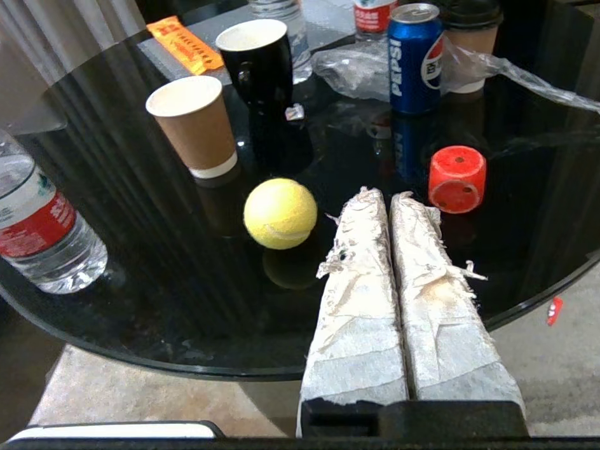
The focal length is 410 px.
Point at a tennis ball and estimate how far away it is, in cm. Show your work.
Location: (280, 204)
Edge pixels: (260, 244), (298, 183)
Apparent size = √((298 − 260)² + (244 − 183)²) = 72 px
Actual size ≈ 6.4 cm
Depth = focal length × actual size ÷ apparent size = 410 × 6.4 ÷ 72 = 36.4 cm
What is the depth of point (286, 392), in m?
0.733
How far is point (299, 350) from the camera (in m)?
0.317
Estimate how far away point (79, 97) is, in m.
0.664
